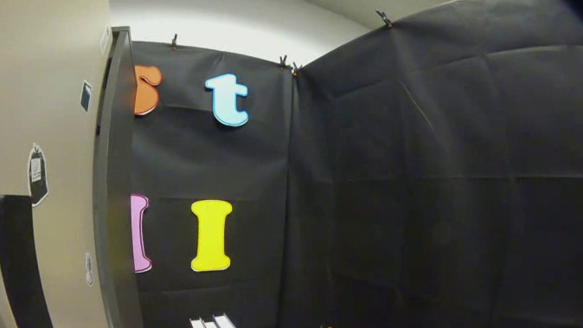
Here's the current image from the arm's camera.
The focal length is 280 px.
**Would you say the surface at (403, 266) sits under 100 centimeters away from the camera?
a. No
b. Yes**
b.

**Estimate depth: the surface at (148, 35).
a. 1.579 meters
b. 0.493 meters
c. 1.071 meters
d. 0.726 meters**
c.

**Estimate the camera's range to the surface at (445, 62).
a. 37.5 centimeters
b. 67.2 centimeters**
b.

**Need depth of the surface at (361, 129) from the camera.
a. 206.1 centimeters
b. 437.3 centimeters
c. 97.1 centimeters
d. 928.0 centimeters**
c.

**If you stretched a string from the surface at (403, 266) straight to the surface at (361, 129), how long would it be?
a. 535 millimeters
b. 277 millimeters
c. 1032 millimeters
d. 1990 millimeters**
a.

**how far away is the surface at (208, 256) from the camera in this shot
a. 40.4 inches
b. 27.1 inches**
a.

